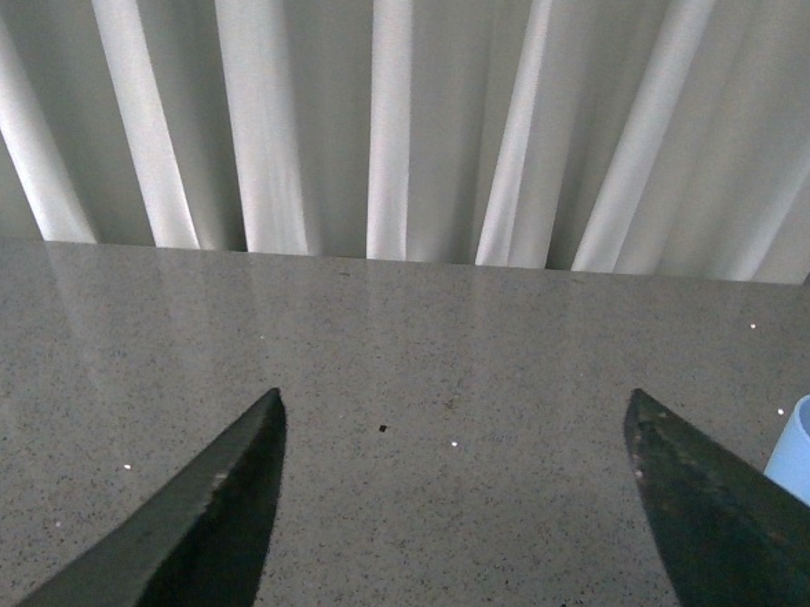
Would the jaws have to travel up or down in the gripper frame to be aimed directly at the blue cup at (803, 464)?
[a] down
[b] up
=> a
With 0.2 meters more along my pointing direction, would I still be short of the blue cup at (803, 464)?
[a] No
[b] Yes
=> a
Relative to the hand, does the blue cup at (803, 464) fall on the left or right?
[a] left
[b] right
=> b
